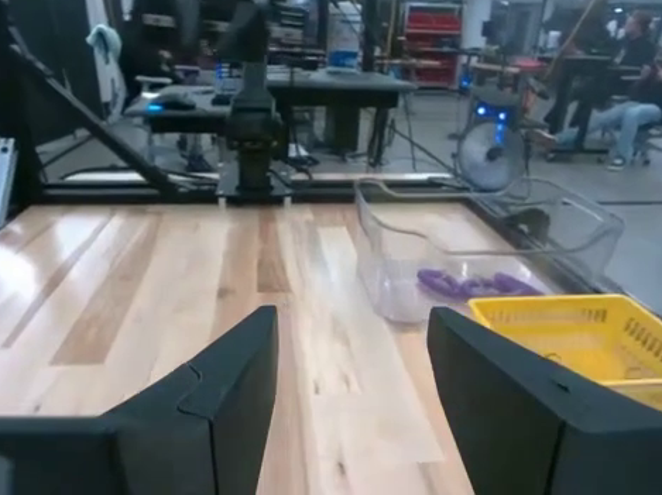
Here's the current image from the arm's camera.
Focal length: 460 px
fingertips to the yellow tray near column 596, row 332: 15.8 in
